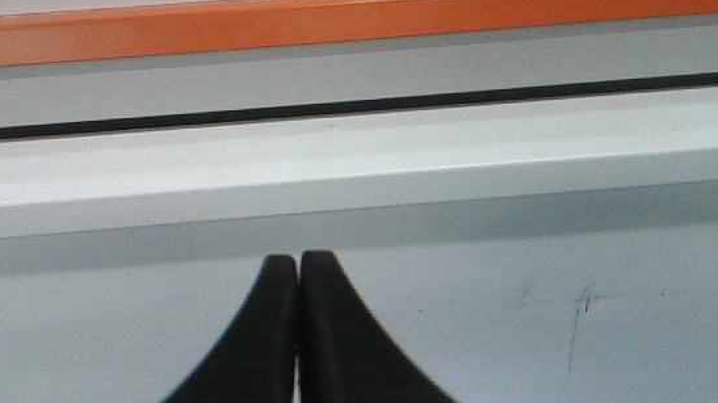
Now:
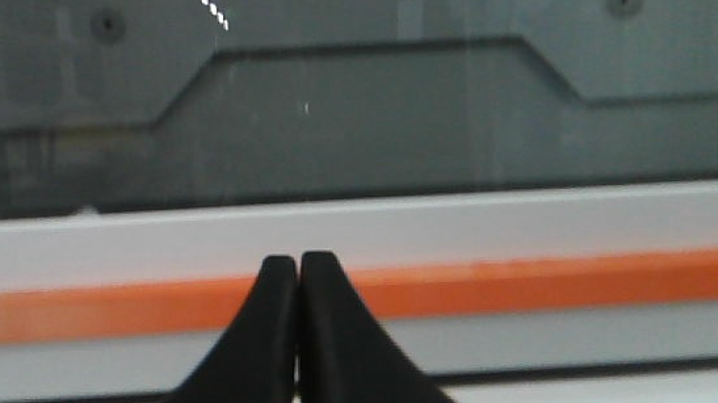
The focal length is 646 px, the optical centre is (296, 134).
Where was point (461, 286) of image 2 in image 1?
[462, 2]
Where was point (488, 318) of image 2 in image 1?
[489, 38]
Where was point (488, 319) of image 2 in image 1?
[489, 39]
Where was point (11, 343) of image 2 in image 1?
out of view
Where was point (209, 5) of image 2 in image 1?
out of view
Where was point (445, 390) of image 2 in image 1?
[438, 114]
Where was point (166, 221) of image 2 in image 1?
out of view
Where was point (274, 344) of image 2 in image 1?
on the gripper
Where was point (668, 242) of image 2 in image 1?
out of view
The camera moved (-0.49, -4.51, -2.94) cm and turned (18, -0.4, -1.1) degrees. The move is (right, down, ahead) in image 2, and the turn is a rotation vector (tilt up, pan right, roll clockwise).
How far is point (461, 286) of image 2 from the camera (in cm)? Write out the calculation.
Same point in image 1: (462, 2)
Lens distortion: small
With the camera's turn undone = (462, 2) rotated by (-18, 0.4, 1.1) degrees = (465, 210)
Shift in y = 210 − 286 = -76 px
Pixels from centre = 210 − 134 = 76 px
Depth = (focal length × move down − pixels from centre × move ahead) ÷ shift = (646 × (-4.51) − 76 × (-2.94)) ÷ (-76) = (-2913.46 − (-223.44)) ÷ (-76) = -2690.02 ÷ (-76) = 35.4 cm
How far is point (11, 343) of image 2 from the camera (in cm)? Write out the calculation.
Same point in image 1: out of view, so can't triangulate
Depth by eye ≈ 36.5 cm
